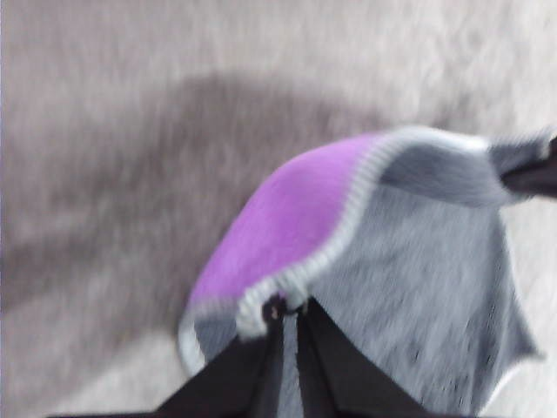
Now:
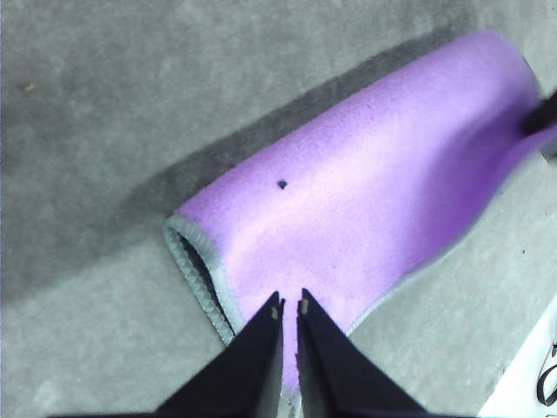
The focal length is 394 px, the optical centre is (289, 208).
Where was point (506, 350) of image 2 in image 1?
out of view
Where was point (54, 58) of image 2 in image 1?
[147, 305]
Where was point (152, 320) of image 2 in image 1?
out of view
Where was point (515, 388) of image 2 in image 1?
out of view
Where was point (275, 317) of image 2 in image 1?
on the gripper
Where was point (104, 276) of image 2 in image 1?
out of view
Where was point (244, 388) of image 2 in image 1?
on the gripper
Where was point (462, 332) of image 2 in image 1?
out of view
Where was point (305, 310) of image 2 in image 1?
on the gripper
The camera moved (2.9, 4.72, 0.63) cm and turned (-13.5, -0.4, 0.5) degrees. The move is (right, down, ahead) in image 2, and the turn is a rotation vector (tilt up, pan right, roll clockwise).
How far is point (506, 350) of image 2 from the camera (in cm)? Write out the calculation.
Same point in image 1: out of view, so can't triangulate
Estimated depth ~ 39.6 cm
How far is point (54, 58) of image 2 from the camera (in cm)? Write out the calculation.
Same point in image 1: (147, 305)
Lens distortion: small
Corrected for the turn = (147, 305) rotated by (13.5, 0.4, -0.5) degrees = (155, 211)
Disparity in y = 211 - 58 = 153 px
Pixels from centre = 211 - 208 = 3 px
Depth = (focal length * move down - pixels from centre * move ahead) / disparity = (394 * 4.72 - 3 * 0.63) / 153 = (1859.68 - 1.89) / 153 = 1857.79 / 153 = 12.1 cm
